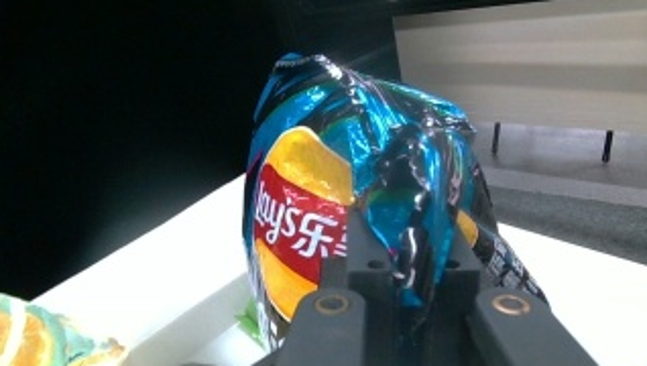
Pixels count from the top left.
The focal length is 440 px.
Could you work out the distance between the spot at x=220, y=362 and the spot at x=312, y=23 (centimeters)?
127

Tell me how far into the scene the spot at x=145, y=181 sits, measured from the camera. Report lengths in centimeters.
137

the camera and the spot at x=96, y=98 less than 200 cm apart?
Yes

